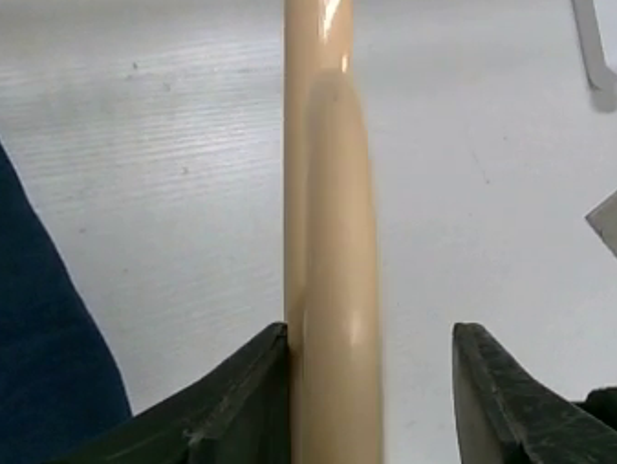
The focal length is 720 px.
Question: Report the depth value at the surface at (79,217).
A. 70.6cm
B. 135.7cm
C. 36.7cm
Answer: C.

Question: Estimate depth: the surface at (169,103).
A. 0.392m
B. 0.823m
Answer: A.

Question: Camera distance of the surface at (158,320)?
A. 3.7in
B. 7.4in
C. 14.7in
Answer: C.

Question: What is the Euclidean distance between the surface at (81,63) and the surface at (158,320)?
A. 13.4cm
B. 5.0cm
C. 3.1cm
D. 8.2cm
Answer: A.

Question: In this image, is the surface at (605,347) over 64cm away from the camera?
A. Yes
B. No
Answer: B.

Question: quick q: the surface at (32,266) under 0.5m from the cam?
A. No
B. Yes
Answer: B.

